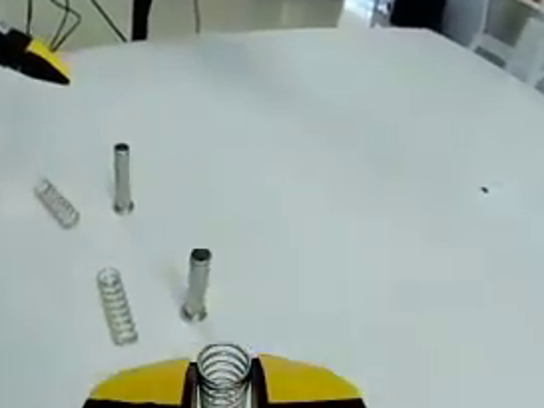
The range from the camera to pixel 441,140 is 53.2 centimeters.
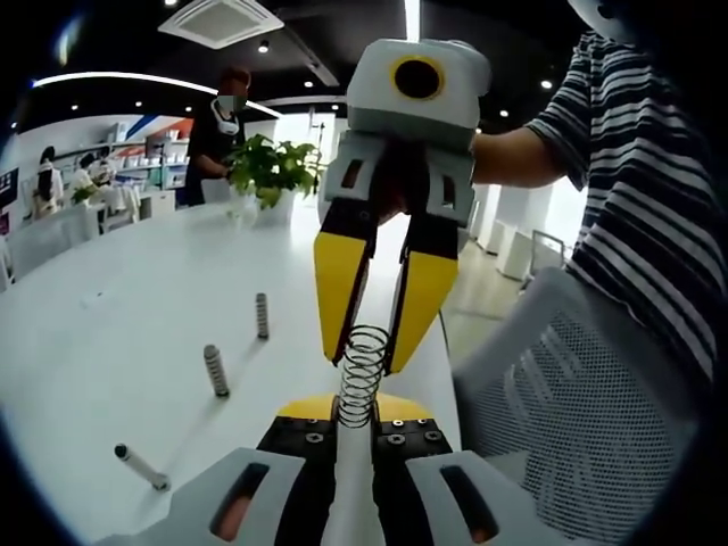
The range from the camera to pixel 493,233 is 427.1 centimeters.
